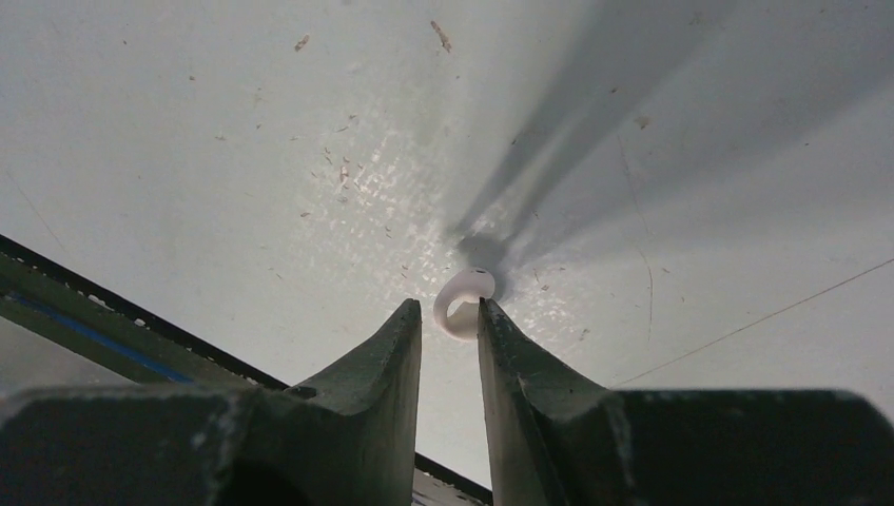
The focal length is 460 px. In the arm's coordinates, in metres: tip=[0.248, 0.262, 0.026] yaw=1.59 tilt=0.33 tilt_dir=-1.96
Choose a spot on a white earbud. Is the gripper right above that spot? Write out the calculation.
White earbud: at (470, 285)
Where the gripper would land: (456, 289)
Gap right in the picture ~ 0.004 m
Gap up in the picture ~ 0.002 m
Picture right, in the arm's axes = (cos(yaw), sin(yaw)) = (cos(1.59), sin(1.59)) = (-0.019, 1.000)
Picture up, in the arm's axes = (-sin(yaw), cos(yaw)) = (-1.000, -0.019)
Move = gap right * picture right + gap up * picture up = 0.004 * (-0.019, 1.000) + 0.002 * (-1.000, -0.019) = (-0.002, 0.004) m
Goal = tip + move = (0.248, 0.262) + (-0.002, 0.004) = (0.246, 0.266) m
Length of the move = sqrt((-0.002)**2 + 0.004**2) = 0.004 m
Lined up (within 0.02 m)? 0.004 < 0.02, so yes
